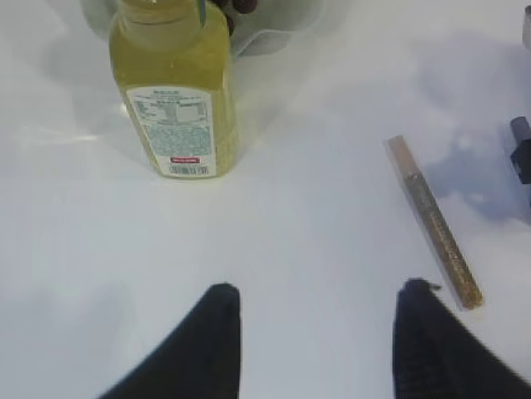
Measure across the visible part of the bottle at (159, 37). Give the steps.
Physical size ≈ 6.0 cm
Endpoints: (109, 43), (227, 31)
Size in pixels = √((227 - 109)² + (43 - 31)²) = 119 px
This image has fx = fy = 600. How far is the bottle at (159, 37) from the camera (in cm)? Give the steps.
Depth = focal length × physical size / size in pixels = 600 × 6.0 / 119 = 30.3 cm
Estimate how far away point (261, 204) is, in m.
0.421
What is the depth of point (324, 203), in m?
0.424
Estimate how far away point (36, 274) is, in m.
0.391
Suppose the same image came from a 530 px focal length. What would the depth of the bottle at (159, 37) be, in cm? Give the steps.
Depth = focal length × physical size / size in pixels = 530 × 6.0 / 119 = 26.7 cm
